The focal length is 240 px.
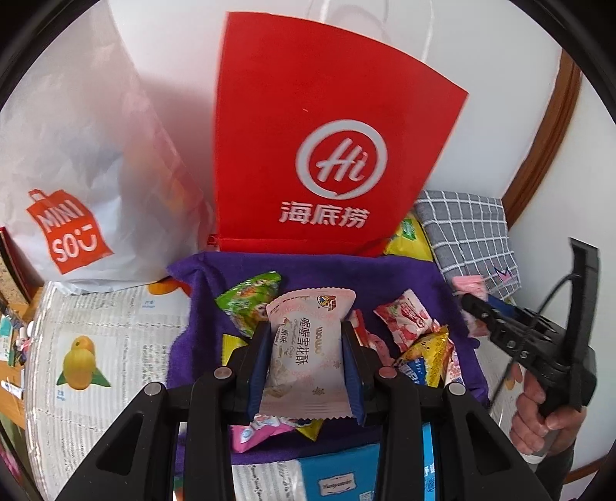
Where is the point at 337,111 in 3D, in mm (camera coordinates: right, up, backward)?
(27, 122, -155)

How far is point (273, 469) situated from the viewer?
0.154m

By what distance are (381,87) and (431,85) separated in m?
0.052

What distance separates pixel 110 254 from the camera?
16.7 centimetres

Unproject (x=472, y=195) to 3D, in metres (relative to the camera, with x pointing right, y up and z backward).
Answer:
(0.349, 0.150, -0.381)

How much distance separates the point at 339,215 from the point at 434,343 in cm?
17.3

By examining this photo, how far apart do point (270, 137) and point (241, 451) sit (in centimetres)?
24.6

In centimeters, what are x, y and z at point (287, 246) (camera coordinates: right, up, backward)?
(-1.9, 2.4, -27.2)

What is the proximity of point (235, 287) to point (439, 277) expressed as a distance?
0.924 feet

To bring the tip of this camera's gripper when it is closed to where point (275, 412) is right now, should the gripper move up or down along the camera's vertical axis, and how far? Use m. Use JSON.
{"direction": "down", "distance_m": 0.034}

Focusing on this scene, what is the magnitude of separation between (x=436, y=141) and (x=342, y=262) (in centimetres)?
18.1

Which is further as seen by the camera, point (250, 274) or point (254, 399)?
point (250, 274)

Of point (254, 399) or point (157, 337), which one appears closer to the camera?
point (254, 399)

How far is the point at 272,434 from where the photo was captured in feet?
0.488

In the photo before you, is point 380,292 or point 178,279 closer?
point 178,279

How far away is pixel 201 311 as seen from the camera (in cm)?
21.2

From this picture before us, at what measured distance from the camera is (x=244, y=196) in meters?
0.209

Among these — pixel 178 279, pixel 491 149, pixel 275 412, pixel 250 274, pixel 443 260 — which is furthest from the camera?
pixel 491 149

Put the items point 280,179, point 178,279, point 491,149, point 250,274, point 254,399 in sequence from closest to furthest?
point 254,399
point 280,179
point 178,279
point 250,274
point 491,149

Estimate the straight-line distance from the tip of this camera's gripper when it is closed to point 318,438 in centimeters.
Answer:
11.0

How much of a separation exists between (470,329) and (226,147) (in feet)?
0.928

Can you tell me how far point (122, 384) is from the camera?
6.43 inches

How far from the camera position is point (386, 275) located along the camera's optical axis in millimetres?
310

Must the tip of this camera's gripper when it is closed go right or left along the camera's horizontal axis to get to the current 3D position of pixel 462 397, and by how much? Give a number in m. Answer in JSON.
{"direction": "right", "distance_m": 0.052}

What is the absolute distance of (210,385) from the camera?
0.220ft

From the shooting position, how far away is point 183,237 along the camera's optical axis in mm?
232

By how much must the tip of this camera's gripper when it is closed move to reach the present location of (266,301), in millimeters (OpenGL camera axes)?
(-34, 3, -86)
